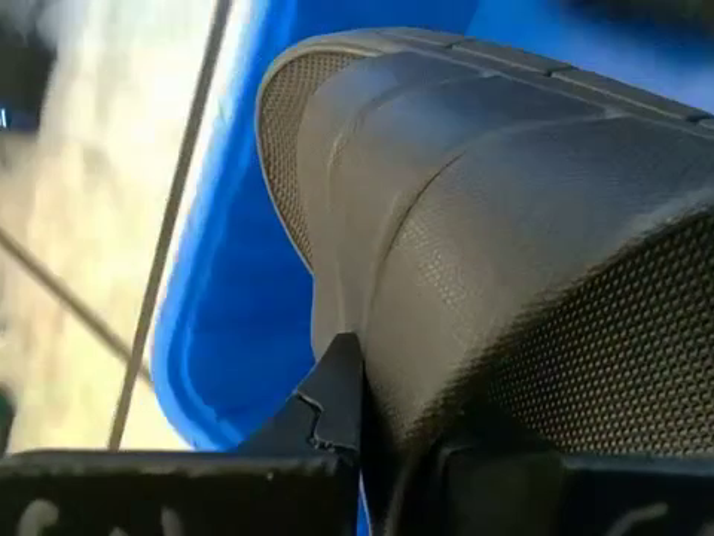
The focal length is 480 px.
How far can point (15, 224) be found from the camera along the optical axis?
2531mm

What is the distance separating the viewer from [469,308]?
0.237 feet

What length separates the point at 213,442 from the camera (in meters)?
0.28

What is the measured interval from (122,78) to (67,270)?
978 mm

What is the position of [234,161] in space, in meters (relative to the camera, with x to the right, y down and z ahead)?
(-0.065, -0.056, 0.252)

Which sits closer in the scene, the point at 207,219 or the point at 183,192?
the point at 207,219

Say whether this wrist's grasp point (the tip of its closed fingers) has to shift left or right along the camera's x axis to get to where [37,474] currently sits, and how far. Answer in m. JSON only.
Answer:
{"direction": "left", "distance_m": 0.026}

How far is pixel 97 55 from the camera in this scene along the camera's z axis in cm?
206.6

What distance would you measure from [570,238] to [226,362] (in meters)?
0.28

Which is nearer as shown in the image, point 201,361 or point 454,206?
point 454,206

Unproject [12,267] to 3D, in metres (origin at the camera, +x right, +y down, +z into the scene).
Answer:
(-1.949, -0.005, 2.580)

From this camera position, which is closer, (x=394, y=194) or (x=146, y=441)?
(x=394, y=194)

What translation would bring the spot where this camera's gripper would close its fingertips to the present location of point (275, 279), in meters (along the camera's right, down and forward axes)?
(-0.059, -0.013, 0.218)

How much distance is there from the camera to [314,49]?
154 millimetres

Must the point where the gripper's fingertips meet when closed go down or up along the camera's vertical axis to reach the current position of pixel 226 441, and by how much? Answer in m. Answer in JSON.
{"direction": "down", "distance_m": 0.085}

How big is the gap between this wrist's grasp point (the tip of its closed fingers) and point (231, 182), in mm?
176

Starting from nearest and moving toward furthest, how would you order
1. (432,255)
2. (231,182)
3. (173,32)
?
(432,255), (231,182), (173,32)

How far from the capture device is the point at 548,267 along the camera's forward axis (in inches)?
2.69

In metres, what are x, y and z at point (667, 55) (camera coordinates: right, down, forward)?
(0.187, -0.128, 0.303)

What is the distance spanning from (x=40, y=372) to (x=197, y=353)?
2780mm

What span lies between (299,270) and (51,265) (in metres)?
2.53

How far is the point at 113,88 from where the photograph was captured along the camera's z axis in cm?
201.6

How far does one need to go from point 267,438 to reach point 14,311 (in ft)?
10.53

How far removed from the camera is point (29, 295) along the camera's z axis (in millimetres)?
2499

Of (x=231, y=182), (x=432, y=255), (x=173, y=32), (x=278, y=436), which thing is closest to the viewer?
(x=278, y=436)

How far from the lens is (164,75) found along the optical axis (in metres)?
1.84
